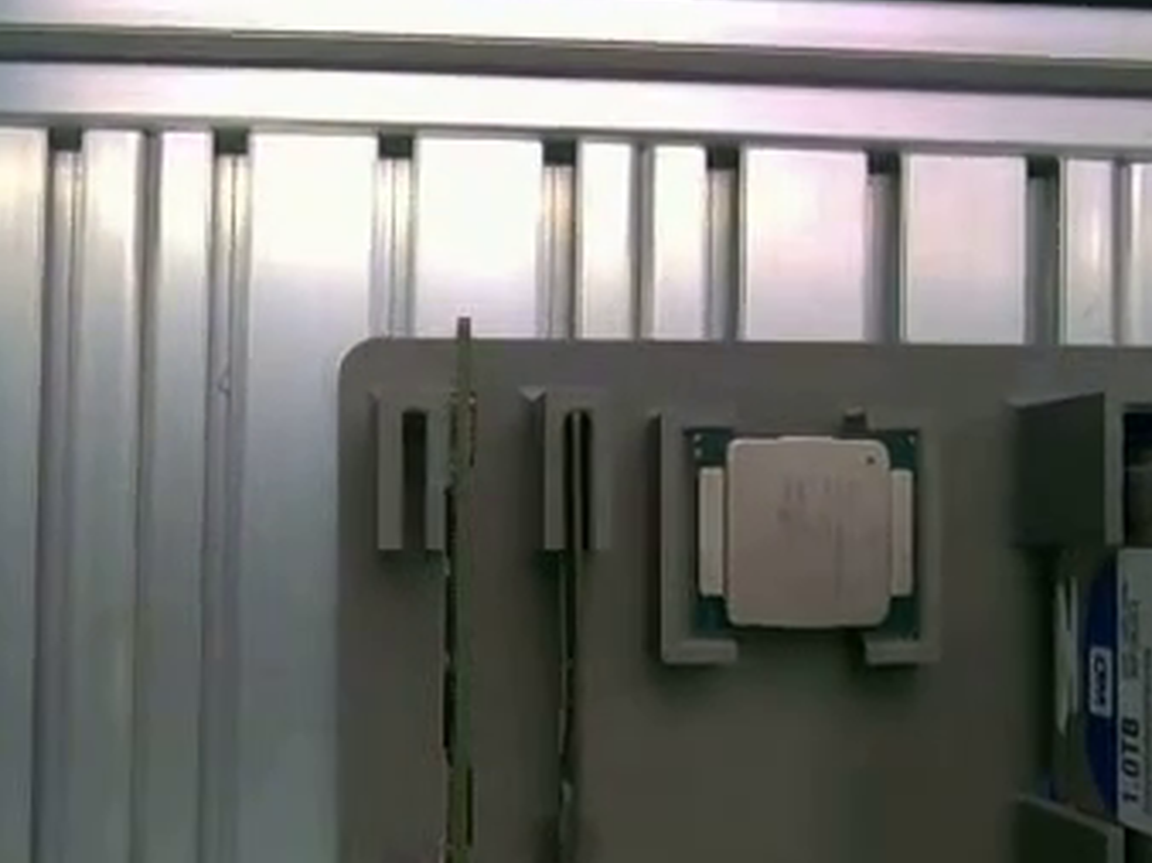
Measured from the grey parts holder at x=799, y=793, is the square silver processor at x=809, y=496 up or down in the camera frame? up
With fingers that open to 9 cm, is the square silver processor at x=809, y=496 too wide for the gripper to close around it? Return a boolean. False
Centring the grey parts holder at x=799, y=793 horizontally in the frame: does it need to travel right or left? left
